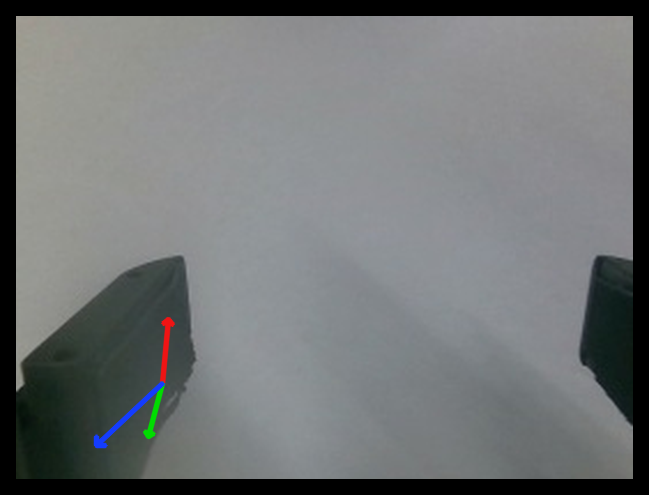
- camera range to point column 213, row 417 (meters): 0.136
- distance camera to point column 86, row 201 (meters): 0.175
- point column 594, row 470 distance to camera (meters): 0.116
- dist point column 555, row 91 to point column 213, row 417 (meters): 0.150
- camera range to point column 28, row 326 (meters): 0.157
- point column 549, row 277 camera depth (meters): 0.139
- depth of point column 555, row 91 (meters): 0.167
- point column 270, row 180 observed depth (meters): 0.168
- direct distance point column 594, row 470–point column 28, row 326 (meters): 0.164
